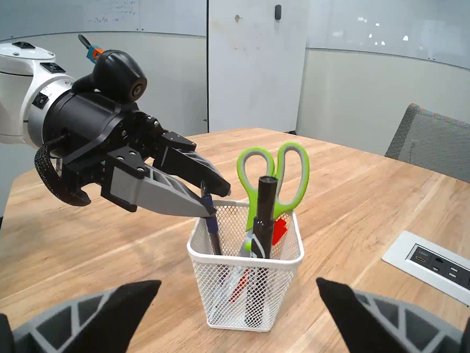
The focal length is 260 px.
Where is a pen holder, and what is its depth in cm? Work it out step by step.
Location: (242, 290)
Opposite edges: (192, 261), (296, 270)
Size in the image = √((296 − 192)² + (270 − 261)²) = 104 px
Actual size ≈ 8.5 cm
Distance = focal length × actual size / size in the image = 260 × 8.5 / 104 = 21.2 cm
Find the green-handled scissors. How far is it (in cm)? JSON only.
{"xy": [289, 147], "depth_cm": 26.6}
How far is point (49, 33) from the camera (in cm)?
131.8
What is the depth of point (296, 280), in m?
0.334
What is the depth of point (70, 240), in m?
0.385
